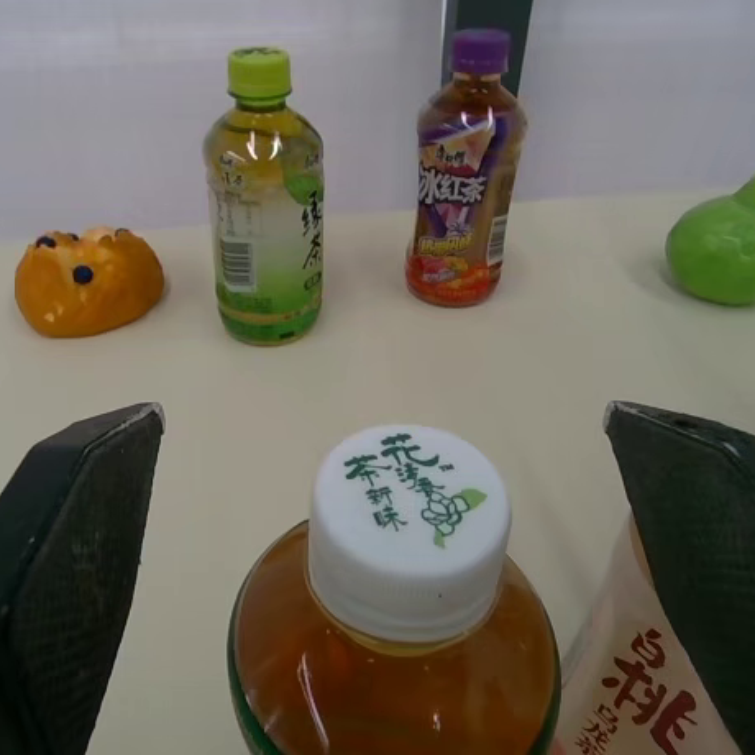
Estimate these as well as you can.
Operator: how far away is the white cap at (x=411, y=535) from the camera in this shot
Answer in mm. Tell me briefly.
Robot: The white cap at (x=411, y=535) has a depth from the camera of 86 mm.
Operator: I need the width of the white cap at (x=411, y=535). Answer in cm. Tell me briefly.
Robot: Side to side, the width of the white cap at (x=411, y=535) is about 2.7 cm.
